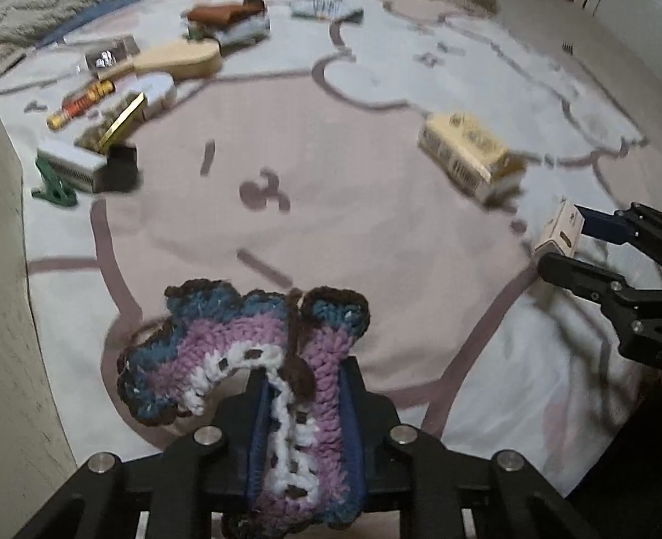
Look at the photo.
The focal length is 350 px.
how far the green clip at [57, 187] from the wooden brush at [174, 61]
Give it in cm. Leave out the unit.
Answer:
16.5
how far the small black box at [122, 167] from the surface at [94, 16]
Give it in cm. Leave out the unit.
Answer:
39.0
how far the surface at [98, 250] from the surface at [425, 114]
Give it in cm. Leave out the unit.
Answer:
27.5
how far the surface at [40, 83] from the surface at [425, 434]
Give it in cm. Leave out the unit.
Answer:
49.5
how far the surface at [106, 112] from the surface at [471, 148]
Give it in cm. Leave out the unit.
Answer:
31.4
